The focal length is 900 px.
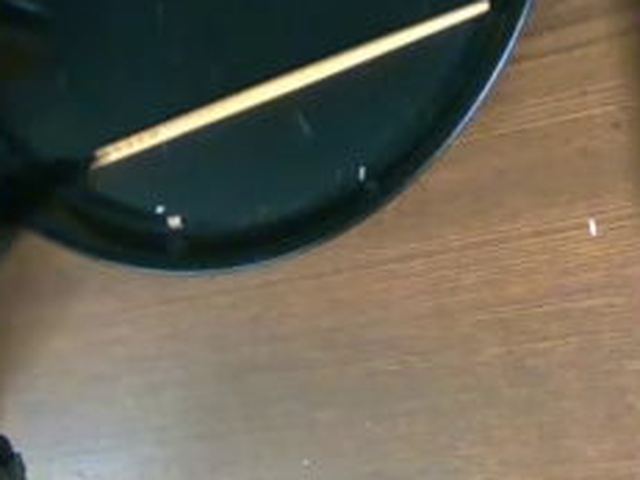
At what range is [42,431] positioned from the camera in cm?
50.0

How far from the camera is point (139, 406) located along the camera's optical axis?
1.543ft

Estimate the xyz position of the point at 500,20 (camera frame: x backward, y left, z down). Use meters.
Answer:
(-0.351, -0.072, -0.088)

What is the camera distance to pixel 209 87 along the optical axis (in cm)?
42.1

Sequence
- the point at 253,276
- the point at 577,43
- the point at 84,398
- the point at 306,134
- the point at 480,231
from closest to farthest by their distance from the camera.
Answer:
the point at 577,43, the point at 480,231, the point at 306,134, the point at 253,276, the point at 84,398

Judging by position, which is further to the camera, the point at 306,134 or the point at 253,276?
the point at 253,276

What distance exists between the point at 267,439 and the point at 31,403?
138 mm

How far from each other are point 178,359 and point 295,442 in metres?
0.07

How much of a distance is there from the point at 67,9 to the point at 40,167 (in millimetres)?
81

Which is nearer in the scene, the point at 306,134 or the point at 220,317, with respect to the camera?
the point at 306,134

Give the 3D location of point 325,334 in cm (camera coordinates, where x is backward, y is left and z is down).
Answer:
(-41.8, -0.4, 4.2)

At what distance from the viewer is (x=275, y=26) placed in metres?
0.40

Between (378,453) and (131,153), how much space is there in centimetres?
18.3

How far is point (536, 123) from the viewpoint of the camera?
0.36m

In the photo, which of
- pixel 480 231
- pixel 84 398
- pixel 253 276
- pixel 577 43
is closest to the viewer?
pixel 577 43

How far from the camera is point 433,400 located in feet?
1.31

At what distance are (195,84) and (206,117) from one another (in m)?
0.02

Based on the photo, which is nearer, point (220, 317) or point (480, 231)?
point (480, 231)

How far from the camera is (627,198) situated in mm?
349

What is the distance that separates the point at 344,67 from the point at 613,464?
0.664 ft

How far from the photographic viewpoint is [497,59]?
344mm

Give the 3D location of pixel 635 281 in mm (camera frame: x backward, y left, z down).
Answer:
(-353, -128, 17)

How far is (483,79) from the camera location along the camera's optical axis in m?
0.35
